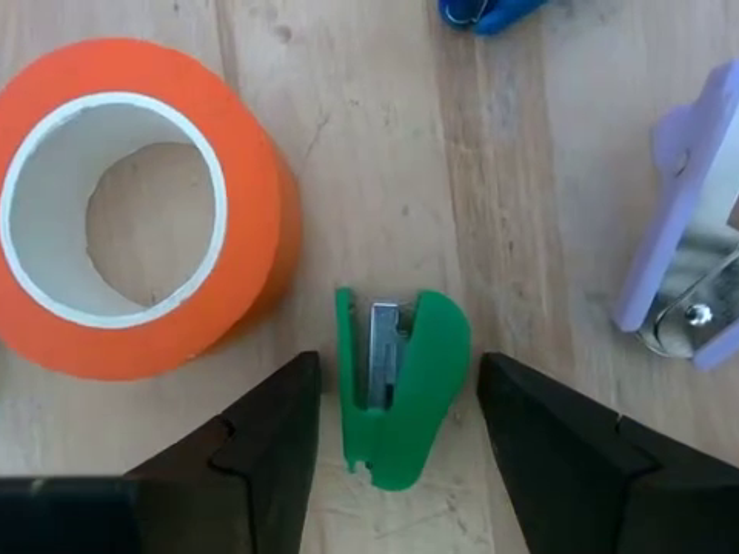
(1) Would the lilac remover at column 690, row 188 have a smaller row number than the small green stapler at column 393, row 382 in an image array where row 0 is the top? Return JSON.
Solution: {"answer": "yes"}
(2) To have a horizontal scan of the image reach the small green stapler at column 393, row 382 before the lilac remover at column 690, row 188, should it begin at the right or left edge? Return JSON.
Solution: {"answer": "left"}
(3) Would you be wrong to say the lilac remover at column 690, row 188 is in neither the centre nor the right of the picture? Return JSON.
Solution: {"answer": "yes"}
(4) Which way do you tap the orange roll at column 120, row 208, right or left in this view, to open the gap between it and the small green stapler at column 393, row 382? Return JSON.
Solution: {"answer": "left"}
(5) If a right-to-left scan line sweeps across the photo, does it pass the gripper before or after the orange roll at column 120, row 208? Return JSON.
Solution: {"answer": "before"}
